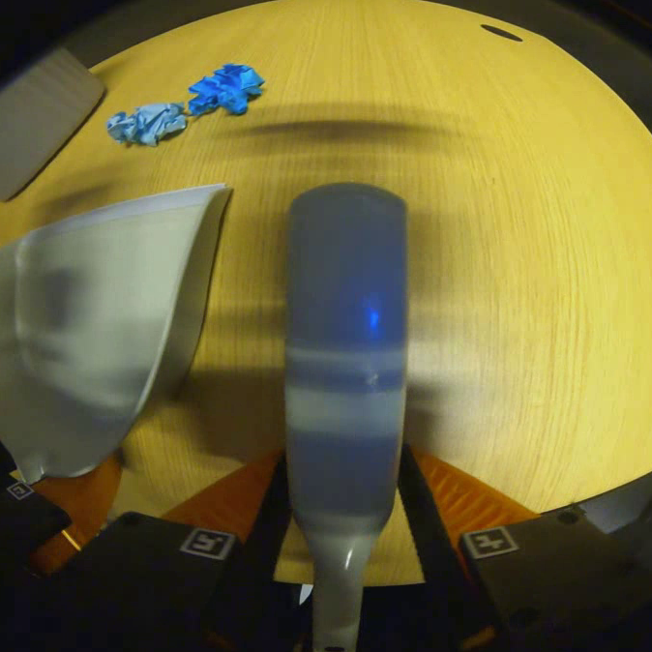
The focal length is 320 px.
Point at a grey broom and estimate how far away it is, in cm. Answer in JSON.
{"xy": [346, 311], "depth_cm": 8.1}
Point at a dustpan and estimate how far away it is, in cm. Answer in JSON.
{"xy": [88, 321], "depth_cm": 13.7}
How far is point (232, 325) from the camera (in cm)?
13.2
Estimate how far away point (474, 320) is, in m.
0.123
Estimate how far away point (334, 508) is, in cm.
9.0
